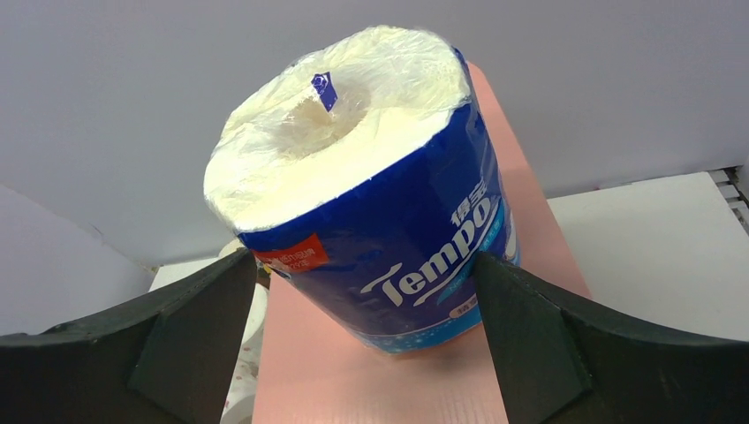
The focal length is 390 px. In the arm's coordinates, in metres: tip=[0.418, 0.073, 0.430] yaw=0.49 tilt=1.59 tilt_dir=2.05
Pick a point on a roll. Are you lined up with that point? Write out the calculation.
Roll: at (351, 185)
Going straight down, the gripper lands at: (363, 258)
Error right in the picture ≈ 0.017 m (measured parallel to the ground, though from here the point appears left of the landing spot)
Error up in the picture ≈ -0.010 m (measured parallel to the ground, though from here the point appears above the landing spot)
Picture right, in the arm's axes = (cos(yaw), sin(yaw)) = (cos(0.49), sin(0.49)) = (0.882, 0.471)
Picture up, in the arm's axes = (-sin(yaw), cos(yaw)) = (-0.471, 0.882)
Move = error right * picture right + error up * picture up = 0.017 * (0.882, 0.471) + (-0.010) * (-0.471, 0.882) = (0.020, -0.001) m
New position = tip + move = (0.418, 0.073) + (0.020, -0.001) = (0.438, 0.072) m
Length of the move = sqrt(0.020^2 + (-0.001)^2) = 0.02002 m
Lined up (within 0.02 m)? 0.02002 >= 0.02, so no
